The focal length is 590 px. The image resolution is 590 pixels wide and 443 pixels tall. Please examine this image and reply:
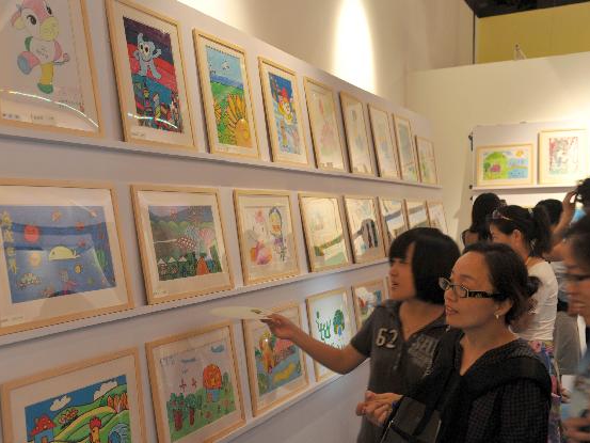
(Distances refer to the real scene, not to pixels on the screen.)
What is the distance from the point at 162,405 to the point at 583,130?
17.0ft

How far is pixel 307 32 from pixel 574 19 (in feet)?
17.1

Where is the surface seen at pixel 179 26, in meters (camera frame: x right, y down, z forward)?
(-0.44, -0.74, 2.25)

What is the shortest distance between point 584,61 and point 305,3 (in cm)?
336

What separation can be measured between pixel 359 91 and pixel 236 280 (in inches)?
73.4

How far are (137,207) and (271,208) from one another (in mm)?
860

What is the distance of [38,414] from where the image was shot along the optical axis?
1619mm

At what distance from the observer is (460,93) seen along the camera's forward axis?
20.4 feet

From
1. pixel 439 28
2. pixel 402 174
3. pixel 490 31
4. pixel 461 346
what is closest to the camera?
pixel 461 346

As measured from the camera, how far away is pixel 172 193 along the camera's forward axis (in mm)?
2140

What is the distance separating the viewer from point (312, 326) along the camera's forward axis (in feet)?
9.79

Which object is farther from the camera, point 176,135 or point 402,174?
point 402,174

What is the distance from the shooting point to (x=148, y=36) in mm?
2096

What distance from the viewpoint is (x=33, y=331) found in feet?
5.28

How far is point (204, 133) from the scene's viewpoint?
2336mm

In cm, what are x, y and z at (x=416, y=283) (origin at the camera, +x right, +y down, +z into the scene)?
(43, 22, 208)

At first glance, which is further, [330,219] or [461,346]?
[330,219]

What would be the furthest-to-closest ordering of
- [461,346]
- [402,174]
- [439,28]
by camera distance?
[439,28] → [402,174] → [461,346]

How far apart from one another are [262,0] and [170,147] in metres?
1.58

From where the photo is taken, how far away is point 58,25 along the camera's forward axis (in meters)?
1.77

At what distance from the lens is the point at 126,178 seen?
6.46 ft

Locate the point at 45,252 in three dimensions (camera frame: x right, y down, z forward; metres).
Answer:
(-0.70, 0.09, 1.67)

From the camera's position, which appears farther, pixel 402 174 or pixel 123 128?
pixel 402 174
